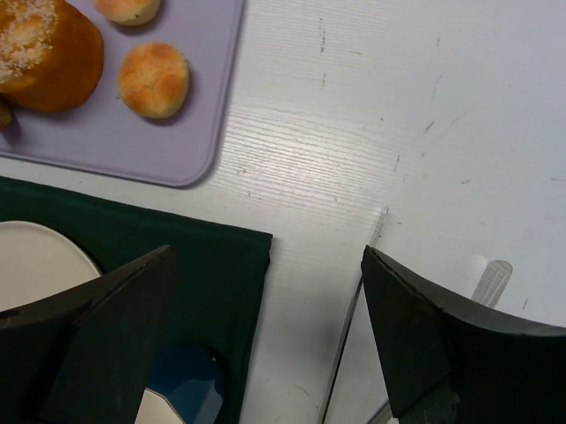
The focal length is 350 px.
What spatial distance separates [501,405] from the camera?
0.200ft

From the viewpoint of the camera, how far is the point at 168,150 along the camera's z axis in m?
0.34

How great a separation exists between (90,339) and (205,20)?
1.101 feet

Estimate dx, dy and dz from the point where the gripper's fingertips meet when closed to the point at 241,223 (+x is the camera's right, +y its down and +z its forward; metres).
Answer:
(-0.033, -0.011, 0.184)

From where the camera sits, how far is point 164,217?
0.32m

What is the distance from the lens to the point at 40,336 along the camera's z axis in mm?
68

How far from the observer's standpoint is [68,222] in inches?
13.29

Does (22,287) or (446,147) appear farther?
(22,287)

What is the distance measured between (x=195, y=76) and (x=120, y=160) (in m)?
0.11

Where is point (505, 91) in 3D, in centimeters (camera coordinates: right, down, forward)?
(20.2, -11.5, 31.2)

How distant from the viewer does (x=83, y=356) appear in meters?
0.08

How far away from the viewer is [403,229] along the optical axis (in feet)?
1.05

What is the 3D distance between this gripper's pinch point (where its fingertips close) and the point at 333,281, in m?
0.19

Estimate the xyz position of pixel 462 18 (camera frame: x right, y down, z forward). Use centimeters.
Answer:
(16.6, -18.4, 31.6)

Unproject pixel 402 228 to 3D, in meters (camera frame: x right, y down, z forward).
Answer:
(0.110, 0.010, 0.319)

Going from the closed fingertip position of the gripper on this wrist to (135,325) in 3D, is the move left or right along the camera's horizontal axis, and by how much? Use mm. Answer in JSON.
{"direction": "left", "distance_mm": 41}

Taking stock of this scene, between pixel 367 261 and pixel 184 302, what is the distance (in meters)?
0.23

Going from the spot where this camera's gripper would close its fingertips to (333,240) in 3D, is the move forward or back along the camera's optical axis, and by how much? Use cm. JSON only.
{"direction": "forward", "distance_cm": 17.5}

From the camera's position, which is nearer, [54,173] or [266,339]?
[266,339]

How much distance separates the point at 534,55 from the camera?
1.016 feet

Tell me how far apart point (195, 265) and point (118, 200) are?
107 mm

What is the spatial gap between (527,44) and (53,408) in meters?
0.41

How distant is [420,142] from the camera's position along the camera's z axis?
319 millimetres

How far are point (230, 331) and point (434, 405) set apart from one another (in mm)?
255

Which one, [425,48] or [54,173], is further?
[54,173]
